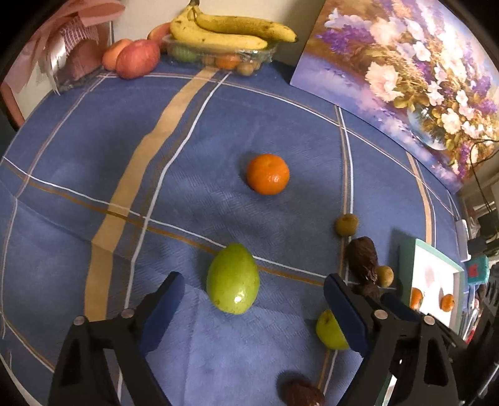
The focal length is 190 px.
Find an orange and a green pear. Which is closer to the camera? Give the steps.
Orange: pixel (267, 174), depth: about 16.1 cm
Green pear: pixel (233, 282), depth: about 12.2 cm
Compare the depths: 12.2 < 16.1
Closer to the camera: green pear
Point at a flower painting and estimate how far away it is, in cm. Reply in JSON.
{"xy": [359, 71], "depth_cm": 20.9}
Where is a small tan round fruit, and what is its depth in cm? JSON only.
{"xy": [345, 224], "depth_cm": 17.9}
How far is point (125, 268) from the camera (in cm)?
13.0
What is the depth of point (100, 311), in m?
0.112
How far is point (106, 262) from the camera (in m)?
0.127
